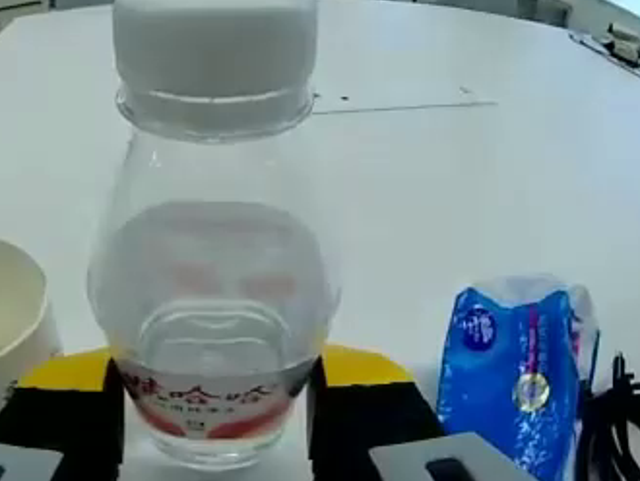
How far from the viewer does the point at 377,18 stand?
0.761 metres

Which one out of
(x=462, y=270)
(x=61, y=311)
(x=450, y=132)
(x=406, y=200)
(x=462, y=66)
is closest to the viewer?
(x=61, y=311)

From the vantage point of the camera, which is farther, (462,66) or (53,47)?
(462,66)

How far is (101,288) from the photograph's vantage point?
0.071m

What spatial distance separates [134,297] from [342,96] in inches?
16.17

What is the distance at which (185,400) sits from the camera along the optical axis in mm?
85

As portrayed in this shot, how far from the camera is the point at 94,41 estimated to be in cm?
50.4

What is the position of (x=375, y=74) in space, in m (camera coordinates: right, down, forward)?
(0.079, -0.209, 0.501)

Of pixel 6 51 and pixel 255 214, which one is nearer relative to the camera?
pixel 255 214

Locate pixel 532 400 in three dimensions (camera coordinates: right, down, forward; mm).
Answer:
(101, 75, 160)

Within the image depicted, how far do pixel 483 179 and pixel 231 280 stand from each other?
33.2 centimetres

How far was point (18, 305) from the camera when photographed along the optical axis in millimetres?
124

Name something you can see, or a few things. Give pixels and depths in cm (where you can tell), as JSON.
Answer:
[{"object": "white cap", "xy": [216, 43], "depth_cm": 4.7}, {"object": "clear water bottle", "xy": [214, 291]}, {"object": "white table", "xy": [514, 156], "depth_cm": 39.4}, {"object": "blue packet", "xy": [518, 367], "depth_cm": 17.2}, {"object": "coiled black cable", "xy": [631, 456]}]

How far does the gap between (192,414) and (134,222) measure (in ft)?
0.175

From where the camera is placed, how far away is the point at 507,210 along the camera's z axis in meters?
0.322

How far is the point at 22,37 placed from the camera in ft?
1.677

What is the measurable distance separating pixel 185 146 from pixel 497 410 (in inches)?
6.70

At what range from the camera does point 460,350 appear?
17.7 centimetres
